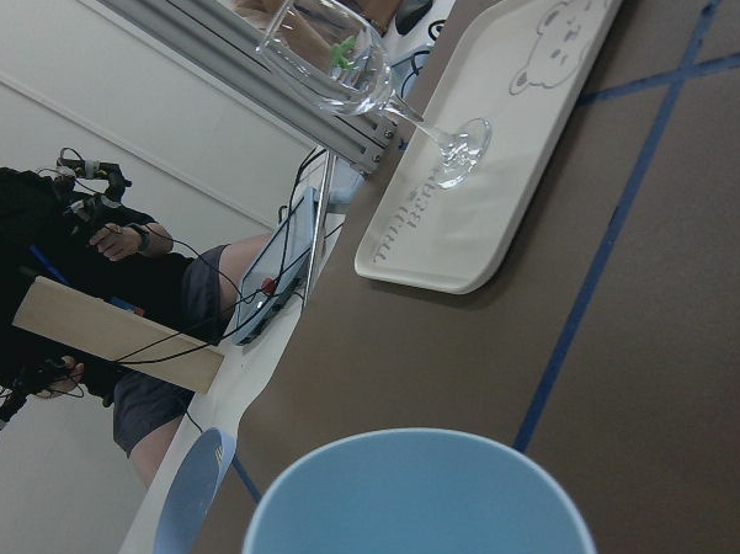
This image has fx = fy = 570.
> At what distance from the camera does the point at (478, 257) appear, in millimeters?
around 419 mm
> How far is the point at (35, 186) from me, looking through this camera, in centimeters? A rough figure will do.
around 111 cm
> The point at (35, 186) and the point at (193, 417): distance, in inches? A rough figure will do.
around 22 in
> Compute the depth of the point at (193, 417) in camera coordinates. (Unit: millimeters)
around 1231 mm
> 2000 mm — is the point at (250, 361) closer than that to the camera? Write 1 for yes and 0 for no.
1
